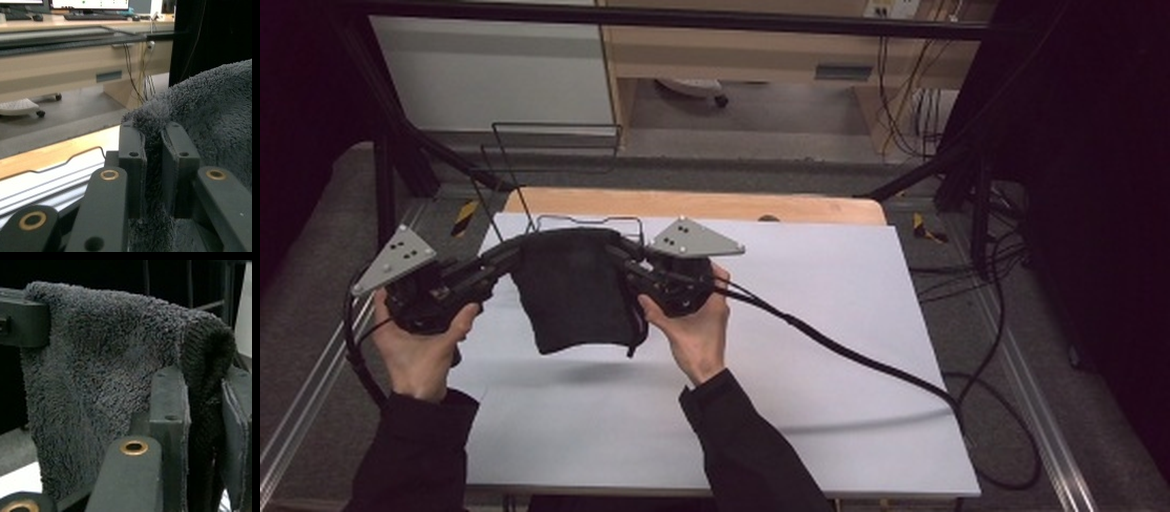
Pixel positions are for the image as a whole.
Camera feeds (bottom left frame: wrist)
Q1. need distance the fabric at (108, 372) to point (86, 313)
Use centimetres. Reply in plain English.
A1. The vector from the fabric at (108, 372) to point (86, 313) has a length of 3 cm.

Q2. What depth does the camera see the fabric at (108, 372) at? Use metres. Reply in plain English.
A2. Along the camera's viewing axis, the fabric at (108, 372) is 0.15 m out.

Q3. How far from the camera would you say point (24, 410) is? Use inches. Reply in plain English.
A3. Along the camera's viewing axis, point (24, 410) is 58 in out.

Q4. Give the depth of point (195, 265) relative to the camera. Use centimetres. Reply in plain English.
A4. The camera is separated from point (195, 265) by 150 cm.

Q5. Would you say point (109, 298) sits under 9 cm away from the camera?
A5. nope

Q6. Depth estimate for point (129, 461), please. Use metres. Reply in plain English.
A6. The z-distance from the camera to point (129, 461) is 0.07 m.

